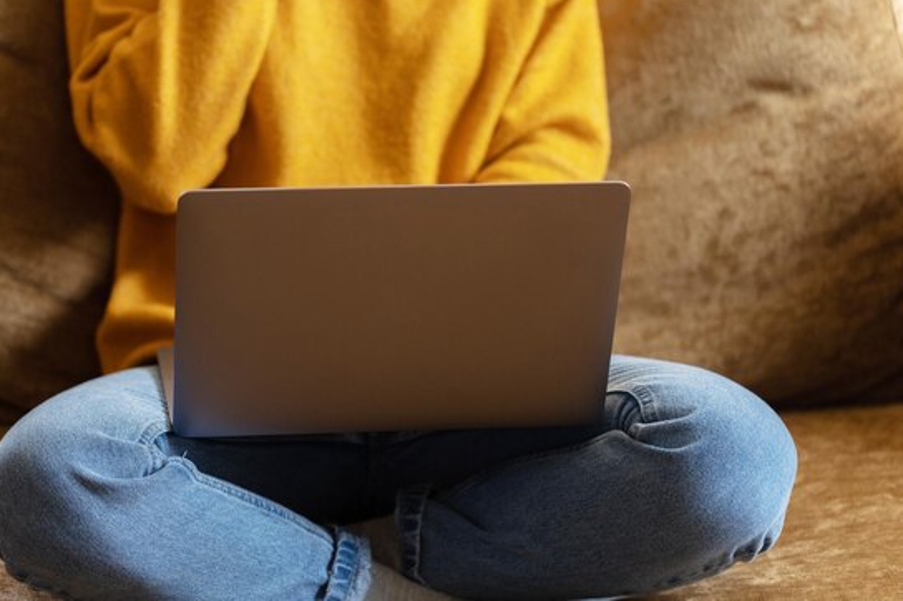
straight-line distance the laptop at pixel (394, 307) to the spot at (90, 181):
53 cm
farther item, the spot at (387, 161) vs the laptop:
The spot at (387, 161)
the spot at (301, 387) camera depth:
159 cm
greater camera distance (the spot at (90, 181), the spot at (515, 196)):
The spot at (90, 181)
distance from the spot at (515, 196) to the spot at (301, 387):
20 cm
